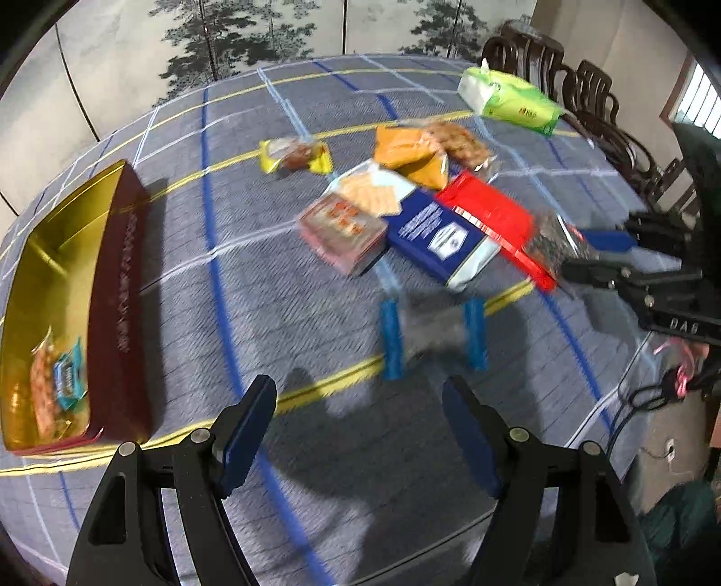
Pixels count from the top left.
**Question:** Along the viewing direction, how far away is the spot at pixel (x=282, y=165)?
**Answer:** From the lens, the spot at pixel (x=282, y=165) is about 197 millimeters away.

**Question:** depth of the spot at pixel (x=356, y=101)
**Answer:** From the lens, the spot at pixel (x=356, y=101) is about 271 millimeters away.

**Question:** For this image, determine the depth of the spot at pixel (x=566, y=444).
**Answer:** Looking through the camera, the spot at pixel (x=566, y=444) is about 125 millimeters away.

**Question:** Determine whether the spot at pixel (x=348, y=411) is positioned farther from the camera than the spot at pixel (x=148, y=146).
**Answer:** no

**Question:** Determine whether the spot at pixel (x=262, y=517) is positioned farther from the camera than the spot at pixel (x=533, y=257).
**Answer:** no

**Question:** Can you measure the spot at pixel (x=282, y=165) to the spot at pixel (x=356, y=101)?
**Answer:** The spot at pixel (x=282, y=165) and the spot at pixel (x=356, y=101) sit about 166 millimeters from each other.

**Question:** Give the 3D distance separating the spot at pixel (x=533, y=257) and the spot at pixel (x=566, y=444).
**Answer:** The 3D distance between the spot at pixel (x=533, y=257) and the spot at pixel (x=566, y=444) comes to 129 millimeters.

